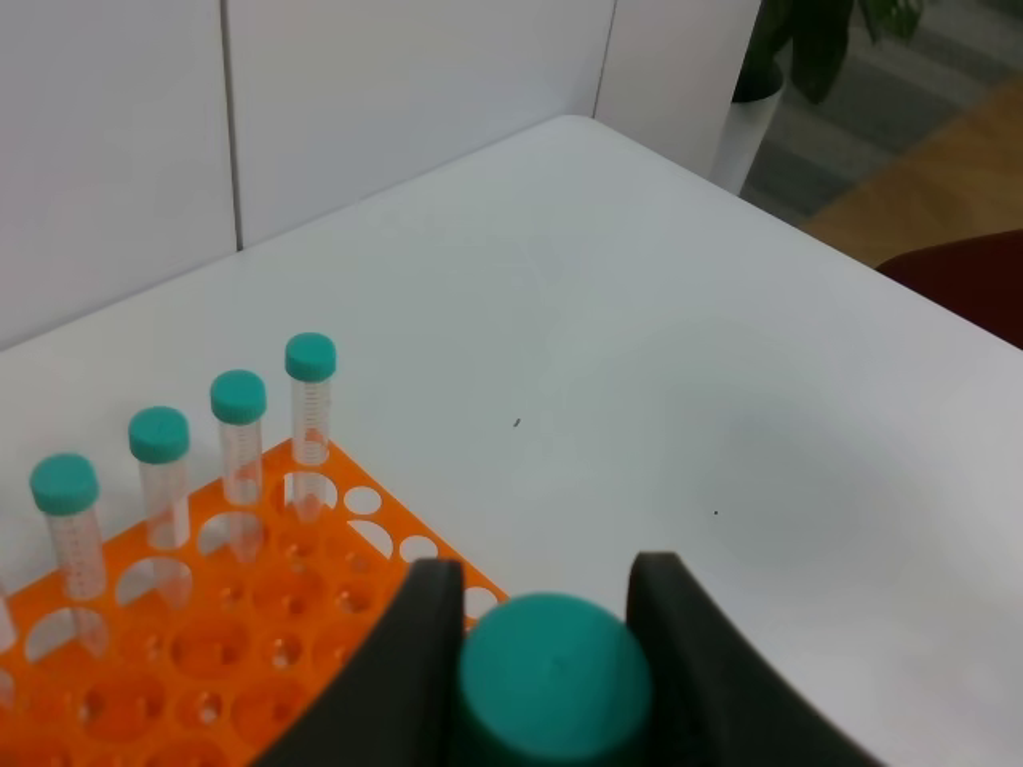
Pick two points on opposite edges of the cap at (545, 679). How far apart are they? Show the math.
True size ≈ 2.1 cm
Edge pixels: (459, 679), (651, 679)
Size in pixels = 651 − 459 = 192 px
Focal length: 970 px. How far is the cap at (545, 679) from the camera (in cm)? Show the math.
Distance = focal length × true size ÷ size in pixels = 970 × 2.1 ÷ 192 = 10.6 cm
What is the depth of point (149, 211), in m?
0.508
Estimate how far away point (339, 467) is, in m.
0.426
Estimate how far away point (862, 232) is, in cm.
204.4
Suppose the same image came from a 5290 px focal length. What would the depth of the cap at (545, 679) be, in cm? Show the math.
Distance = focal length × true size ÷ size in pixels = 5290 × 2.1 ÷ 192 = 57.9 cm
